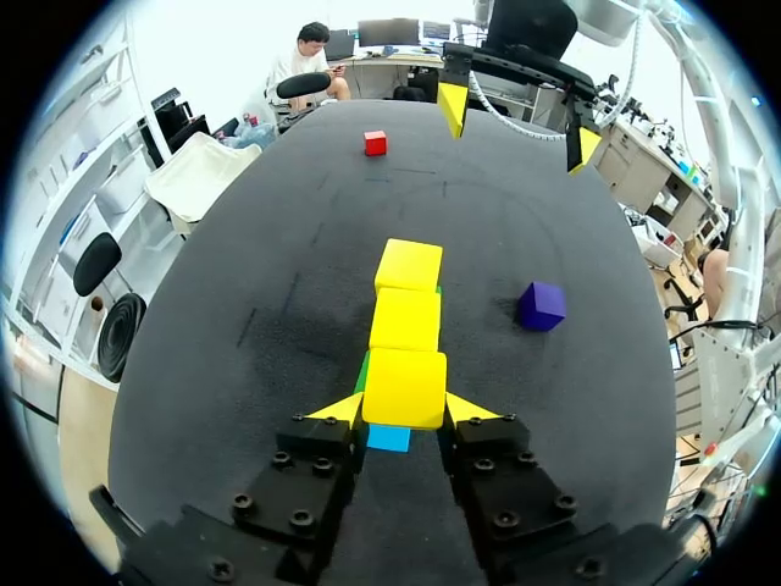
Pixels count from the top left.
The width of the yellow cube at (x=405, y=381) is 3.0 centimeters.
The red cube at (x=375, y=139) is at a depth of 33.0 centimeters.
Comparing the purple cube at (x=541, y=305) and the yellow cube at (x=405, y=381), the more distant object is the purple cube.
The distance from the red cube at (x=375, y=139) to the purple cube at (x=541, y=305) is 32.0 centimeters.
